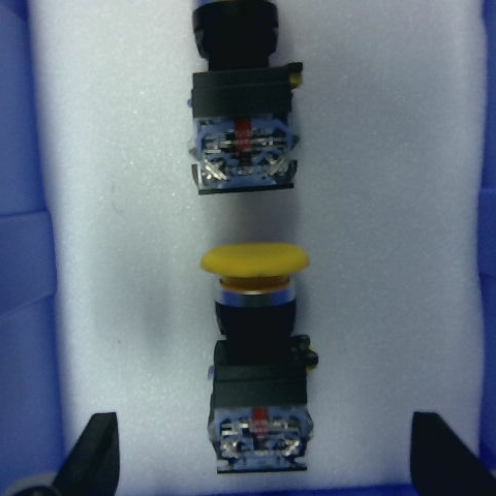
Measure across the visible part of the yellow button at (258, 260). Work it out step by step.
Actual size ≈ 4.0 cm
Edges: (200, 260), (308, 260)
Size in pixels = 308 − 200 = 108 px
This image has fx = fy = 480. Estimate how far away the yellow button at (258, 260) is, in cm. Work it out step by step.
Depth = focal length × actual size ÷ size in pixels = 480 × 4.0 ÷ 108 = 17.8 cm
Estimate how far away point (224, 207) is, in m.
0.19
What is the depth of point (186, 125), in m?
0.18
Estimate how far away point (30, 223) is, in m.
0.17
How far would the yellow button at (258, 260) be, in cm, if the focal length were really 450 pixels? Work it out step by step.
Depth = focal length × actual size ÷ size in pixels = 450 × 4.0 ÷ 108 = 16.7 cm
